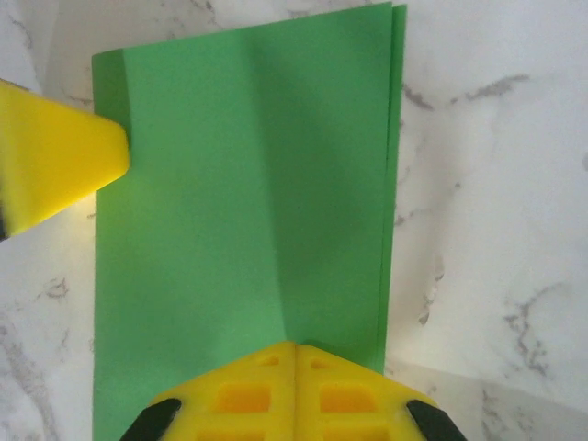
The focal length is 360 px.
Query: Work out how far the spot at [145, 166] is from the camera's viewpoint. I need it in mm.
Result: ~110 mm
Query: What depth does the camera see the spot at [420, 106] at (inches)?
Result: ~3.1 in
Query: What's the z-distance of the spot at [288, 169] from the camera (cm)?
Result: ~9.2 cm
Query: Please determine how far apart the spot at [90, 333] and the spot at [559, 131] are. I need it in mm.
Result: ~150 mm
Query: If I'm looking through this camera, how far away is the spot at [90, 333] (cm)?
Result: ~13.0 cm
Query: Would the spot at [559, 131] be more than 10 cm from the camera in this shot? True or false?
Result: false
